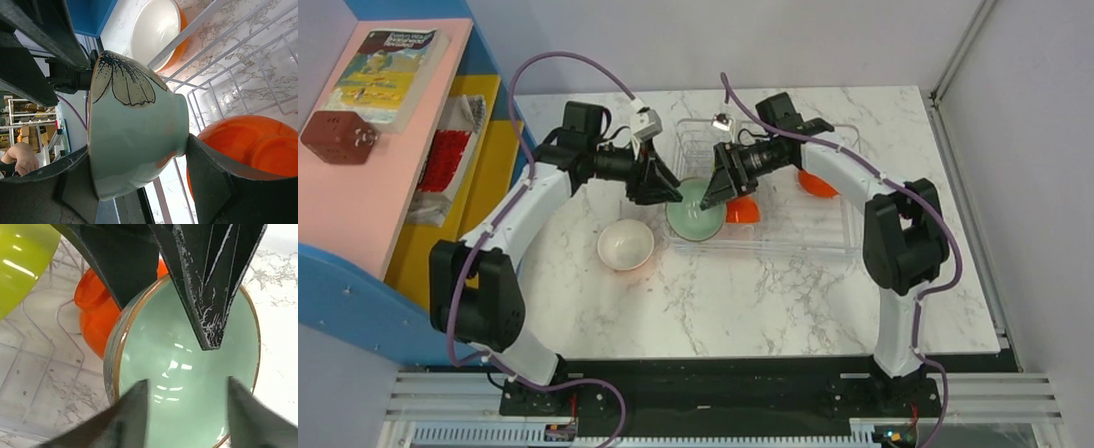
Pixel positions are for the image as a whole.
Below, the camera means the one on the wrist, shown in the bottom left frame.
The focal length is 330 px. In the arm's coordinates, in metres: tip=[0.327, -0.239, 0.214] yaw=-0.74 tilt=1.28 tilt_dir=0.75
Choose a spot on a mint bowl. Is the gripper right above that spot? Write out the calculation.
Mint bowl: at (186, 370)
Where the gripper would land: (163, 412)
Error right in the image ≈ 0.014 m
Error up in the image ≈ 0.029 m
Image right, in the arm's axes = (cos(yaw), sin(yaw)) = (cos(-0.74), sin(-0.74)) = (0.738, -0.674)
Image up, in the arm's axes = (-sin(yaw), cos(yaw)) = (0.674, 0.738)
Move = error right · image right + error up · image up = 0.014 · (0.738, -0.674) + 0.029 · (0.674, 0.738) = (0.030, 0.012) m
Goal = tip + move = (0.327, -0.239) + (0.030, 0.012) = (0.357, -0.227) m
Length of the move = √(0.030² + 0.012²) = 0.032 m
Lined up (within 0.02 m)? 0.032 ≥ 0.02, so no
